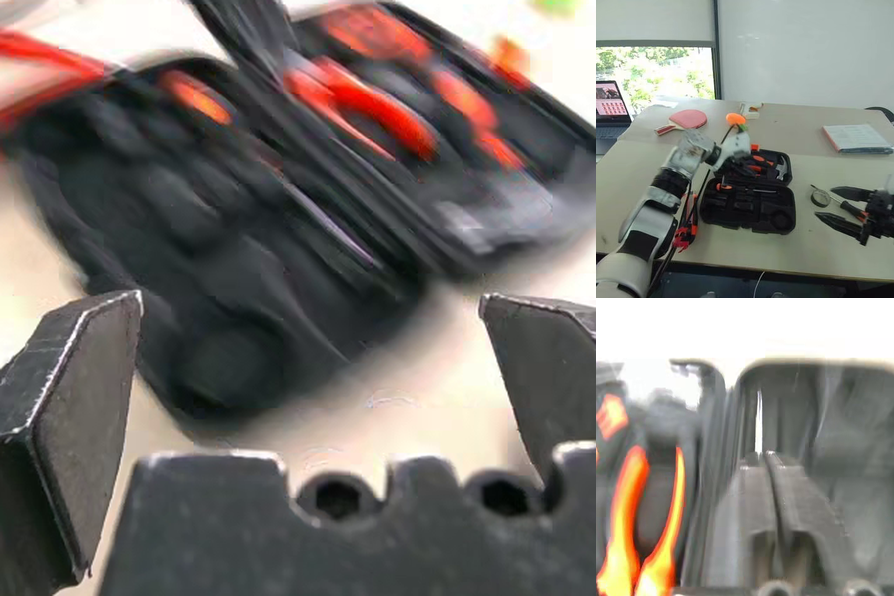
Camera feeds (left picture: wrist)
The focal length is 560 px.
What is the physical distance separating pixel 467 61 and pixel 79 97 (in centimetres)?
23.4

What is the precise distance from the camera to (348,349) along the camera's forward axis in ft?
0.780

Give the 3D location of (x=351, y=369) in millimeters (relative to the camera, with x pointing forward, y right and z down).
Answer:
(235, 22, 30)

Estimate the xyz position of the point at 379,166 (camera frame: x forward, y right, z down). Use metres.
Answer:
(0.281, 0.041, -0.066)

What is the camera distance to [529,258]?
10.30 inches

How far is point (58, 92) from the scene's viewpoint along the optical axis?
13.03 inches

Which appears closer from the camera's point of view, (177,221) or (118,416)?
(118,416)

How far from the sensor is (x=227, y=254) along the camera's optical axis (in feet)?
0.859

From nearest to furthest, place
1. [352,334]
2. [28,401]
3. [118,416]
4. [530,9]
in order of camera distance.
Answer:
[28,401], [118,416], [352,334], [530,9]

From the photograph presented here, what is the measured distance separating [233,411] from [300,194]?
11.7 centimetres

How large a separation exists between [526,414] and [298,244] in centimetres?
18.4

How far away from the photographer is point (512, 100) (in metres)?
0.328

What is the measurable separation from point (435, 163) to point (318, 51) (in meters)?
0.111

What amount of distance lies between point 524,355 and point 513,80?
294mm

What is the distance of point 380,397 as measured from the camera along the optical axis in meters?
0.229

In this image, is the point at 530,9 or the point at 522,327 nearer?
the point at 522,327

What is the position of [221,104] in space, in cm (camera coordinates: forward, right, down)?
(32.1, -4.5, -11.2)

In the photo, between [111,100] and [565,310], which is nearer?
[565,310]

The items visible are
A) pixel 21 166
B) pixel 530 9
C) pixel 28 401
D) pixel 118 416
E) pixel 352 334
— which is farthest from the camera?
pixel 530 9

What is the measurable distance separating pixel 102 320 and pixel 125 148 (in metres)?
0.251

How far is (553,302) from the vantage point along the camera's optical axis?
8.6 cm

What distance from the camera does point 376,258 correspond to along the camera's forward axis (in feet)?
0.846

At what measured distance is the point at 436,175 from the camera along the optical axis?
0.286 m
